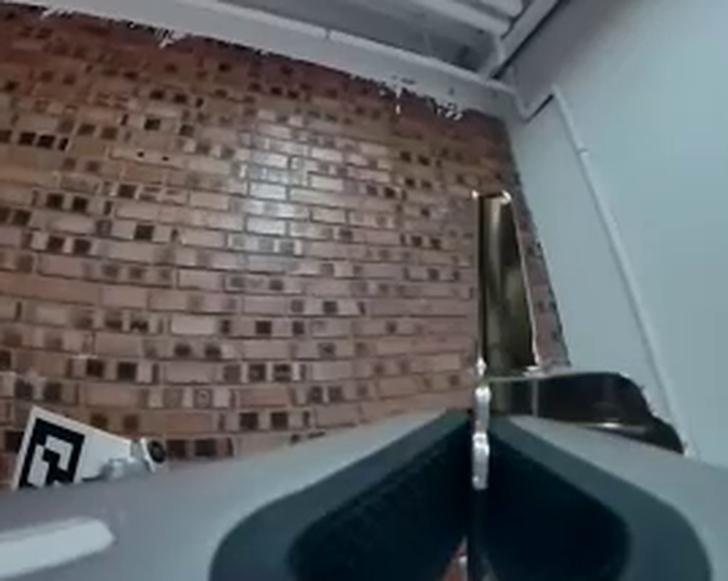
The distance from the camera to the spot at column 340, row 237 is 1.3 m.
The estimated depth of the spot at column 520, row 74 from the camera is 1.7 m.
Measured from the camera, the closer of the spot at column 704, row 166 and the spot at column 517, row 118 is the spot at column 704, row 166.
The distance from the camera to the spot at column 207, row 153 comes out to 1.3 m.
